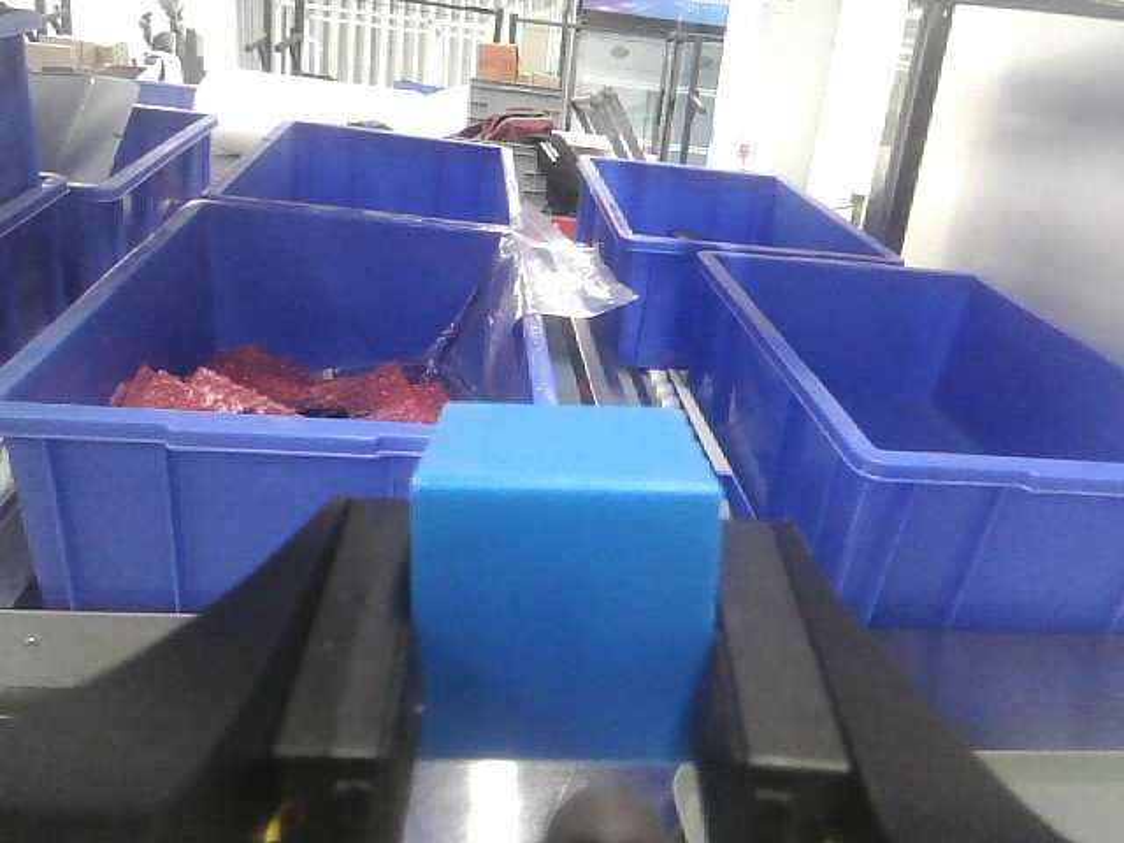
Can you estimate how wide the blue block actually is?
Approx. 3.3 cm
Looking at this photo, what's the depth of the blue block?
Approx. 9.2 cm
